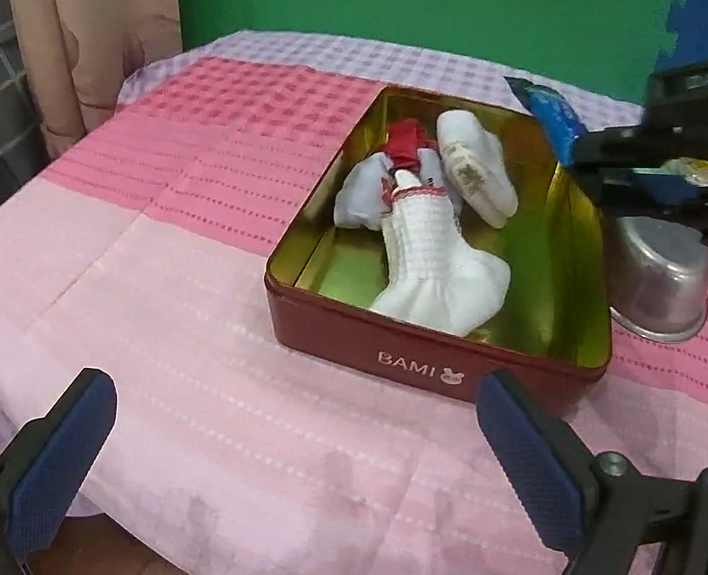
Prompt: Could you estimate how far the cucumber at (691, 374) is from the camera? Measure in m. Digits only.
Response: Can't see any cucumber

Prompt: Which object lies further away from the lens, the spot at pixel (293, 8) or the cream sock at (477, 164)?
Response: spot at pixel (293, 8)

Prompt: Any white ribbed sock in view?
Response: Yes

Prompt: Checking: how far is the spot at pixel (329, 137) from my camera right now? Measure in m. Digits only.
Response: 0.376

